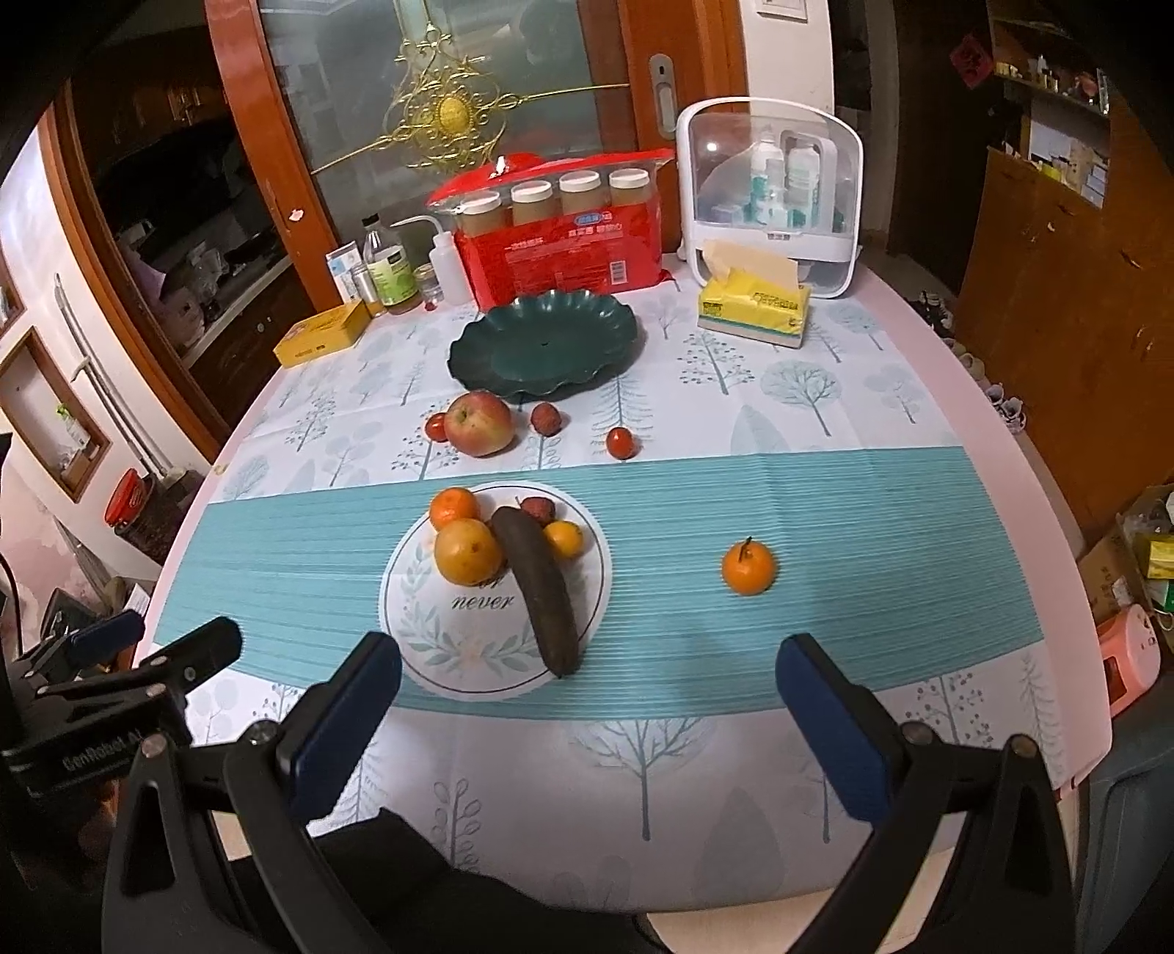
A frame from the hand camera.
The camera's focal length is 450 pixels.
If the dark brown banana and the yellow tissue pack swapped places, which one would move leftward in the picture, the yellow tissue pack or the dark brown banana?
the yellow tissue pack
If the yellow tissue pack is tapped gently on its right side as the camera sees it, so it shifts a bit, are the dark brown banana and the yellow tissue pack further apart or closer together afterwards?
closer together
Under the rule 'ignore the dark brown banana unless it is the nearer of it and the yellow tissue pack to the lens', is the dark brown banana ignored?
no
